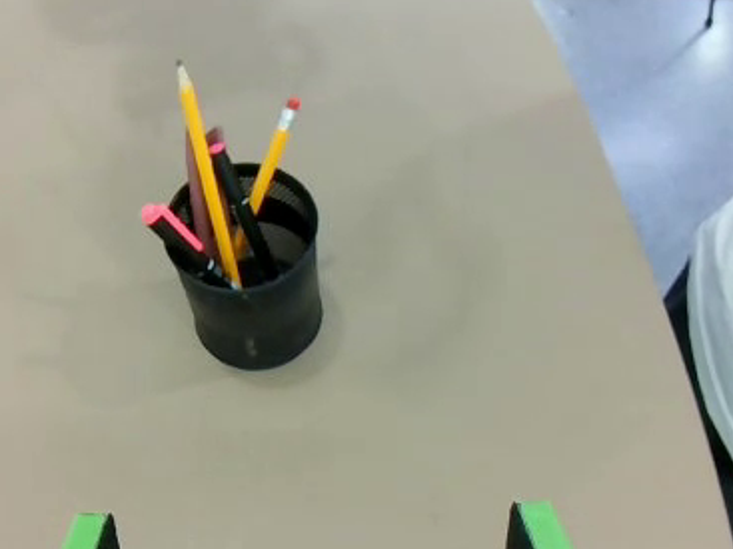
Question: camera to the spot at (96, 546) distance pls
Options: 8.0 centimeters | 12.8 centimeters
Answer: 12.8 centimeters

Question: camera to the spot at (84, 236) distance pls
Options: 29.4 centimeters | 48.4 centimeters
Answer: 48.4 centimeters

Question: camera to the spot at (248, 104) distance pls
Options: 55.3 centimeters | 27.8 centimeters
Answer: 55.3 centimeters

